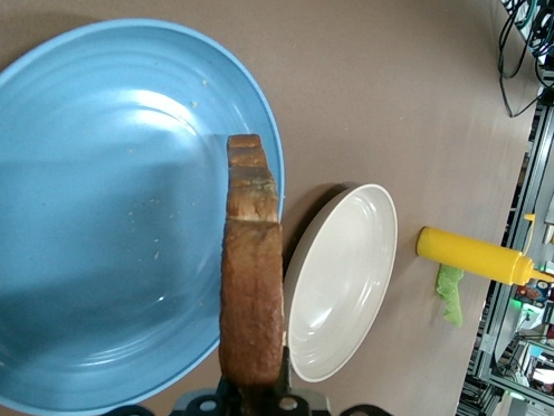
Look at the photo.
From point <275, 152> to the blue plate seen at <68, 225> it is 136mm.
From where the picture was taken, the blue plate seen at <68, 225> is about 209mm away.
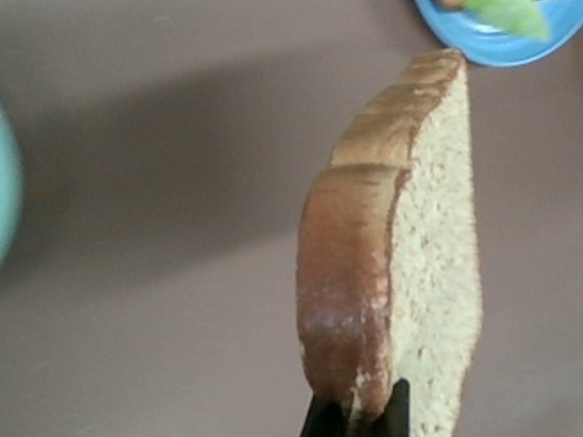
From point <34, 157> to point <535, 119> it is 391mm.
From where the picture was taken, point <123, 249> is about 457mm away.
